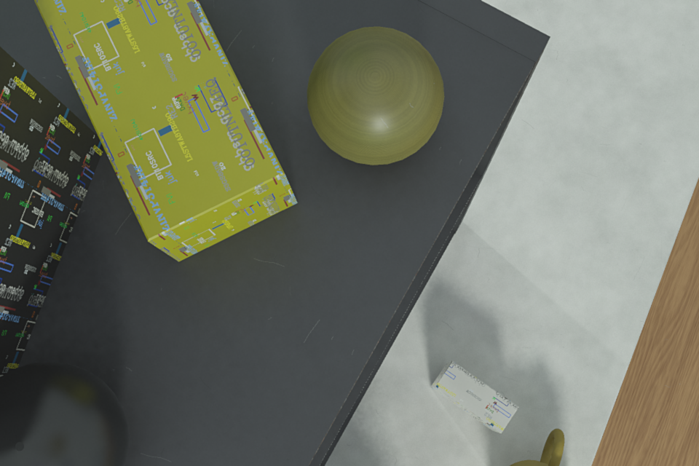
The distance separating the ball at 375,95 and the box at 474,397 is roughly 23.3 inches.
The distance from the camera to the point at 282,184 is 18.8 inches.
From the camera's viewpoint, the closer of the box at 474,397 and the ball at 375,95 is the ball.
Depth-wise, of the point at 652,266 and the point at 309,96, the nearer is the point at 309,96.
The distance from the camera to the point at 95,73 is 18.5 inches.
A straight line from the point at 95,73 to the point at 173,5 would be 1.8 inches long.
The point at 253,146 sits 18.2 inches from the camera.
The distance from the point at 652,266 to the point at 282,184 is 28.5 inches.
